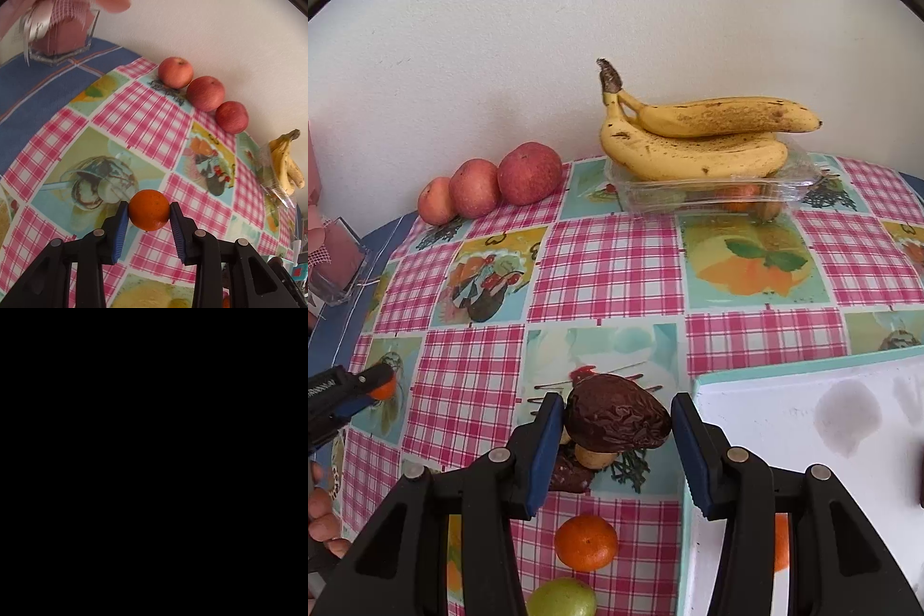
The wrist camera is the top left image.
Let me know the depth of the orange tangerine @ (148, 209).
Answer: 98 mm
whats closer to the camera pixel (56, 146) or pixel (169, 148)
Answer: pixel (56, 146)
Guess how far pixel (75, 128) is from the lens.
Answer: 159 mm
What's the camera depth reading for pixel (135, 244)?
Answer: 129 mm
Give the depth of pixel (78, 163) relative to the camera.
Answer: 143 mm
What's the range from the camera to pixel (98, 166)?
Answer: 151 mm
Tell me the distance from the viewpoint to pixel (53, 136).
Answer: 143 mm
